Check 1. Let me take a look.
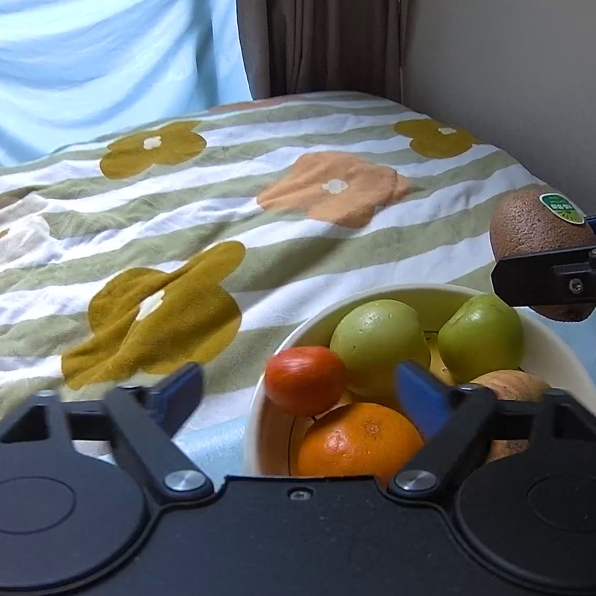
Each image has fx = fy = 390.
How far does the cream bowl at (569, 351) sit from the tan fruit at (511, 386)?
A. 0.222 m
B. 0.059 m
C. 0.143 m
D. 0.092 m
D
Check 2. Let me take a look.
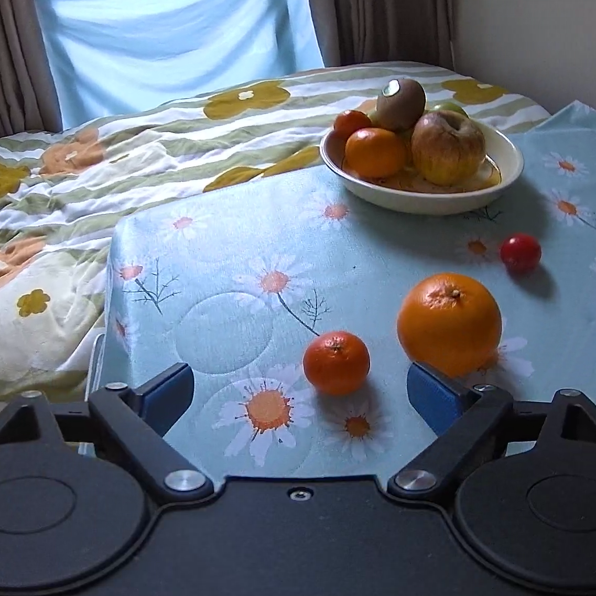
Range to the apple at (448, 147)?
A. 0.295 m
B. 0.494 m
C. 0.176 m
A
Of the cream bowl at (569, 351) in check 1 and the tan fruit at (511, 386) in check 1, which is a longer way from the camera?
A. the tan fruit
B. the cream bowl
B
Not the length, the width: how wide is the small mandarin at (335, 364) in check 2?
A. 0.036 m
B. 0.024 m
A
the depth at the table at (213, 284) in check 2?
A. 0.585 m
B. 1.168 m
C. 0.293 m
C
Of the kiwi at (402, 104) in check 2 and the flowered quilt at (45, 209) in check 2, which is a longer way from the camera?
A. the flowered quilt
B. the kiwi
A
